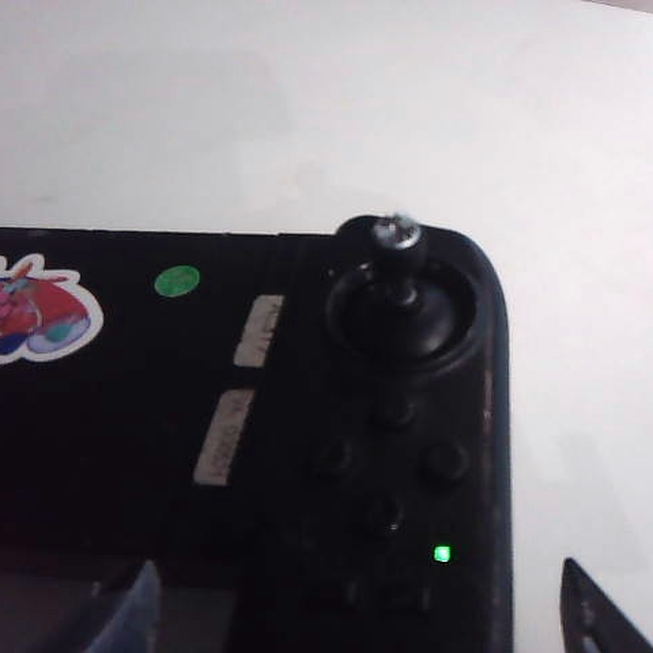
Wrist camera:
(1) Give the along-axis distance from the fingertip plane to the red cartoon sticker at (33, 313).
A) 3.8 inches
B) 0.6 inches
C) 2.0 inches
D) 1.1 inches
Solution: C)
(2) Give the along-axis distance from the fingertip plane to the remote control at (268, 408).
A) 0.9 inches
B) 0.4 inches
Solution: A)
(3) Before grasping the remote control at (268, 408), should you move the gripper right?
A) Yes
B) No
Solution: B)
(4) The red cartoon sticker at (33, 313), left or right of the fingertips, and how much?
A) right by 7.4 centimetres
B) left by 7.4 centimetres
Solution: B)
